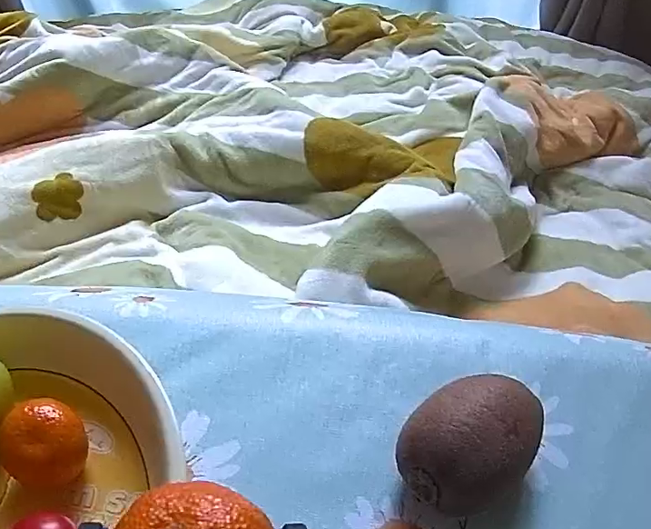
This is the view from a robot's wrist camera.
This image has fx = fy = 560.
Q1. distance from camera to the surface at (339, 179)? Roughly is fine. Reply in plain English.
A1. 64 centimeters, roughly.

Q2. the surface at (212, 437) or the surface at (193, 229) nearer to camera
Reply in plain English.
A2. The surface at (212, 437) sits closer.

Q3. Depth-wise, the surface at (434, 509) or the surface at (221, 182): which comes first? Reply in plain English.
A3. The surface at (434, 509), I think.

